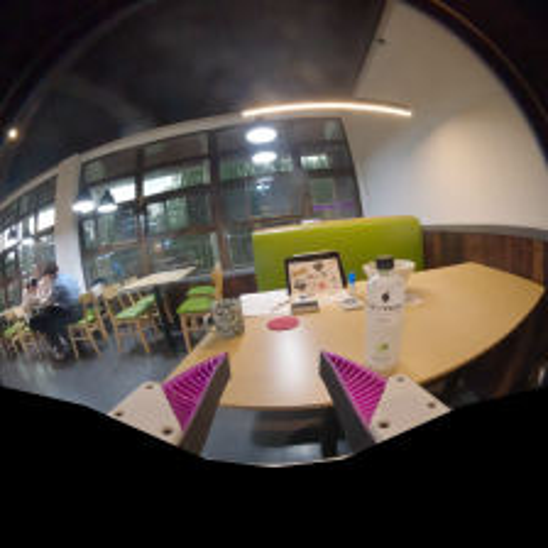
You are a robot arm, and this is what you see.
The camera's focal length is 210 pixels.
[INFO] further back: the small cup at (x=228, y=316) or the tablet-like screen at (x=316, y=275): The tablet-like screen.
